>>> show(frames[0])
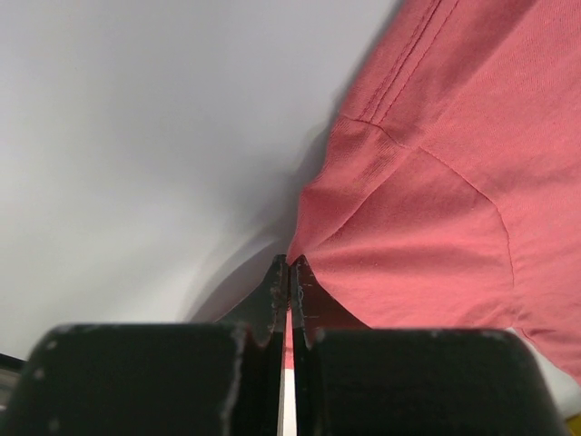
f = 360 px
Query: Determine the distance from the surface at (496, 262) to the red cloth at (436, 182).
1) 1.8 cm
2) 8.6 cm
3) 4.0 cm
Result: 2
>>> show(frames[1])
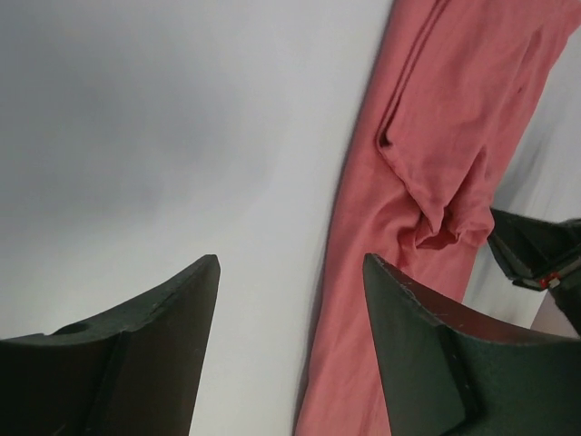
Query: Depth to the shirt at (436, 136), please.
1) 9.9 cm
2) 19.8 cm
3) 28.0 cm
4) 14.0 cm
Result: 3
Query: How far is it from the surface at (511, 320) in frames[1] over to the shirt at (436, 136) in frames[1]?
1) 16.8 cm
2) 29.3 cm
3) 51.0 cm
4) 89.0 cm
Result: 3
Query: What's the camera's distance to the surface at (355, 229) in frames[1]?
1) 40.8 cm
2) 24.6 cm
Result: 2
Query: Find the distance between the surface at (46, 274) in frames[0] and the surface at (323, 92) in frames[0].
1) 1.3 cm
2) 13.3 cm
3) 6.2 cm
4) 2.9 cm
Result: 2
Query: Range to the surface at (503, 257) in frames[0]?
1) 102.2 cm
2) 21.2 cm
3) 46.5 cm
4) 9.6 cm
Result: 2
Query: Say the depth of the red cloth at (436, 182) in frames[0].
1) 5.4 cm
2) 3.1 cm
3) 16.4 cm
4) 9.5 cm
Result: 3
